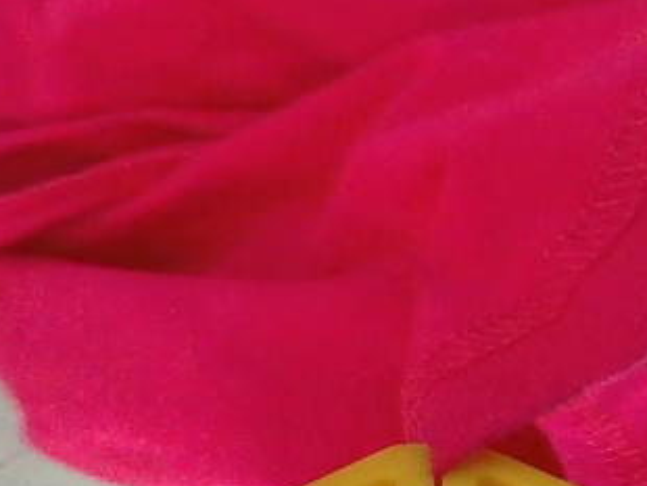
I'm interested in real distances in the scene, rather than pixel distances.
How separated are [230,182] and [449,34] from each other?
0.05m

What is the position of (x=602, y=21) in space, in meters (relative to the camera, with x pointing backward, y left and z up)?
(-0.136, -0.049, 0.039)

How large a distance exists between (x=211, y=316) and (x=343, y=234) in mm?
29

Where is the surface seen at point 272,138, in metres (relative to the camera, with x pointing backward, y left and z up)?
(-0.165, 0.010, 0.021)

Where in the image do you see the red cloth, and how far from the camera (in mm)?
[560,222], 110 mm

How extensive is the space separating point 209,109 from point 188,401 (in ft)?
0.20

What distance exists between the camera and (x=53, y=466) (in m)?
0.26

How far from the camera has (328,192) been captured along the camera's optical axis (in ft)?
0.54

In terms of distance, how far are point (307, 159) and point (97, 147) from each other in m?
0.05

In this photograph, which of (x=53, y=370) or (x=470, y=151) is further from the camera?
(x=53, y=370)

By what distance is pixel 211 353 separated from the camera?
0.16 m

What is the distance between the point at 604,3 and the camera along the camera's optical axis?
0.14 metres

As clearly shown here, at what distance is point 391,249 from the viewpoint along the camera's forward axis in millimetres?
152

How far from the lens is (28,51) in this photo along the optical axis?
18.9 centimetres

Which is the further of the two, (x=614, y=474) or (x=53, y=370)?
(x=53, y=370)

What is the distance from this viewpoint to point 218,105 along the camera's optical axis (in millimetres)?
181

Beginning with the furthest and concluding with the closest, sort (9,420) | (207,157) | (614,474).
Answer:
1. (9,420)
2. (207,157)
3. (614,474)

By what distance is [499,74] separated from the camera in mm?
142
